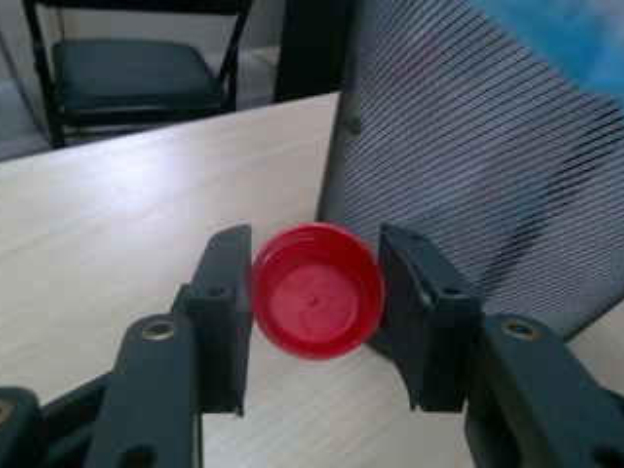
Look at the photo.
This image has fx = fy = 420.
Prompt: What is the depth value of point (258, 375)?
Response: 9.5 inches

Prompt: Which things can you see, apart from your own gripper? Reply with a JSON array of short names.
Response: ["red cap", "mesh bin", "wooden table", "black chair"]

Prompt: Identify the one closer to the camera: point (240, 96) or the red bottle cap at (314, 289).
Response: the red bottle cap at (314, 289)

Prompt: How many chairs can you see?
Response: You can see one chair.

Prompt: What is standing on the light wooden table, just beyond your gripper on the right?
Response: A dark metal mesh bin is standing on the table.

